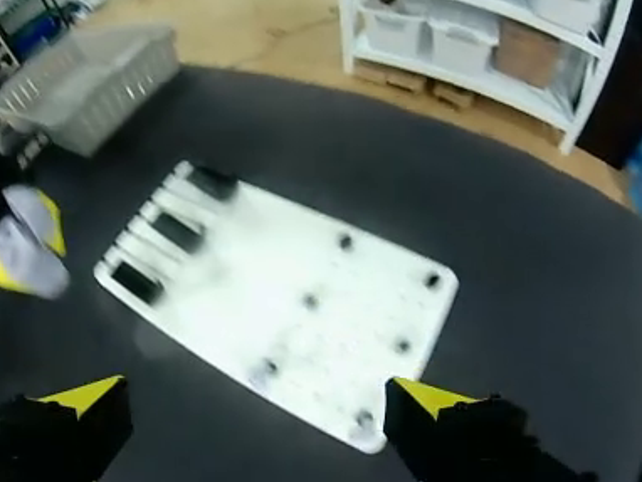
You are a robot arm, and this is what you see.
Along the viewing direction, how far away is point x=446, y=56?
136.1 centimetres.
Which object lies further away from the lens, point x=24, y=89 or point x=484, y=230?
Point x=24, y=89.
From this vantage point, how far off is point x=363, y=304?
27.5 centimetres.
